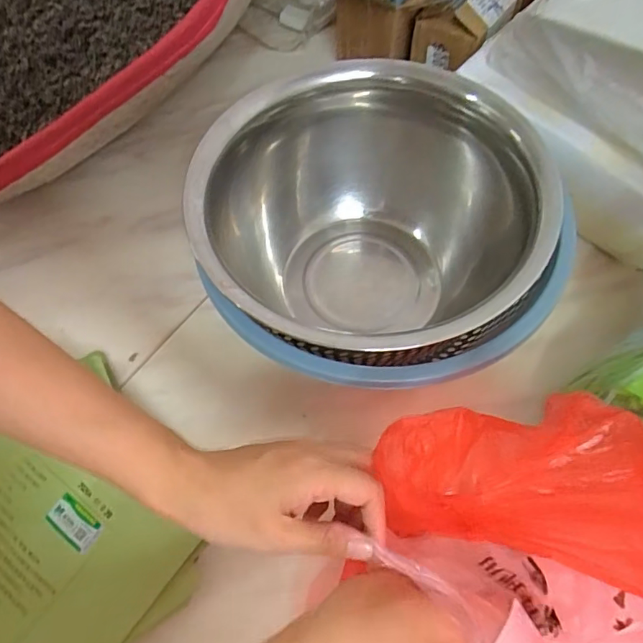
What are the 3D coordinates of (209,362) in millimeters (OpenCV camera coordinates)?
(-112, 40, 498)

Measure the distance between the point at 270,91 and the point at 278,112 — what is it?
21 mm

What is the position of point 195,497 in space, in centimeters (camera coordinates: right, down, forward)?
(-6.9, 9.7, 27.7)

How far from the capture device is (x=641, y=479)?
0.649 feet

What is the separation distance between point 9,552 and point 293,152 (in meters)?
0.42

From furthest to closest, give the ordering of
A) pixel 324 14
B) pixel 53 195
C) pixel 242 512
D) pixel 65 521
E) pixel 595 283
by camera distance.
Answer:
1. pixel 324 14
2. pixel 53 195
3. pixel 595 283
4. pixel 65 521
5. pixel 242 512

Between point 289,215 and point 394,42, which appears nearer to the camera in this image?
point 289,215

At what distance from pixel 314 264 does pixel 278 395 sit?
0.504 ft

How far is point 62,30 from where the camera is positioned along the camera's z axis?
56.3 cm

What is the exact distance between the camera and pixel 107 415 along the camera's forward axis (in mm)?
275

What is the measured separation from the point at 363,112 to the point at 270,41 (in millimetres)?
335

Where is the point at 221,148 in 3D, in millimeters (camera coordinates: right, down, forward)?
(-87, -150, 435)

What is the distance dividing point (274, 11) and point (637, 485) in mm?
776

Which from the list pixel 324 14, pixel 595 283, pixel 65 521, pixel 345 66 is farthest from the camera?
pixel 324 14

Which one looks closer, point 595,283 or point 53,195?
point 595,283

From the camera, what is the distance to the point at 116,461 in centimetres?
27.1

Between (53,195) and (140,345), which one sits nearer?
(140,345)

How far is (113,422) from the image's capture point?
0.27 metres

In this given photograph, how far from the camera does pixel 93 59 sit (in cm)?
56.9

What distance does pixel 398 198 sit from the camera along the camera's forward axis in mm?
524

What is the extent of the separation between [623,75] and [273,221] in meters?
0.35

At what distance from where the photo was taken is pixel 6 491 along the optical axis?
0.40 m

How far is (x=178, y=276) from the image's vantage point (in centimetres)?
54.1
